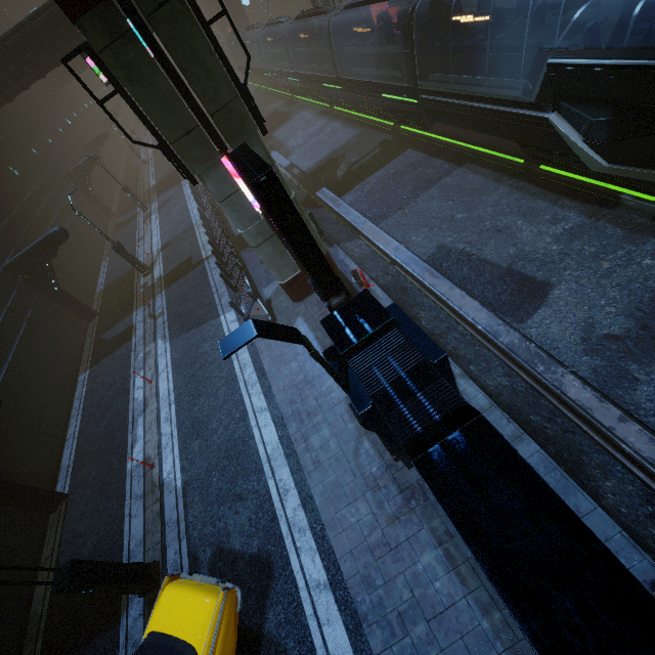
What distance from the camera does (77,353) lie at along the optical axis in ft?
60.3

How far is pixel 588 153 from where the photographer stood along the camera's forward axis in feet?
31.9

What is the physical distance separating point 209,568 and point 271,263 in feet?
29.6

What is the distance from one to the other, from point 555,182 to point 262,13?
92.6 metres

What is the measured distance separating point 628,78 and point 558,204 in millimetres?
4333

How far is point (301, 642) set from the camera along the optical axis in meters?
6.72

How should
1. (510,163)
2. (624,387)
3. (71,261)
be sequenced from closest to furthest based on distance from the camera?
(624,387) < (510,163) < (71,261)

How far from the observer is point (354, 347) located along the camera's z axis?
5.65 metres

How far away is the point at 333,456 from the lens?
8.72m

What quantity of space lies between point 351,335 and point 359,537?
4875mm

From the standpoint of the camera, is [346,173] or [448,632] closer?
[448,632]

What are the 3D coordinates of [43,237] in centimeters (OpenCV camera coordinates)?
(-1473, -464, 1698)

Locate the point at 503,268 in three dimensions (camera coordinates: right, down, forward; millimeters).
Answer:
(5987, -2007, 11172)

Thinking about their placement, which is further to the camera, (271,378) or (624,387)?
(271,378)

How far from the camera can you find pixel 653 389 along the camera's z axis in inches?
297

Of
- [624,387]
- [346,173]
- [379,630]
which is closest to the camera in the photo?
[379,630]

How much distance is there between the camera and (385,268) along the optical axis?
13.4m

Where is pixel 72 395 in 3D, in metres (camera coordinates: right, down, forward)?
(-12.76, 3.40, 16.36)

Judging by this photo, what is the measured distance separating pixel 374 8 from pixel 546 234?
140ft

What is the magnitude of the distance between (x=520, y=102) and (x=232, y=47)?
47.0m

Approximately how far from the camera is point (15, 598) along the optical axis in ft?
33.0

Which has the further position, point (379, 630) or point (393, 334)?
point (379, 630)

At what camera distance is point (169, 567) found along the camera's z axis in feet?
29.2
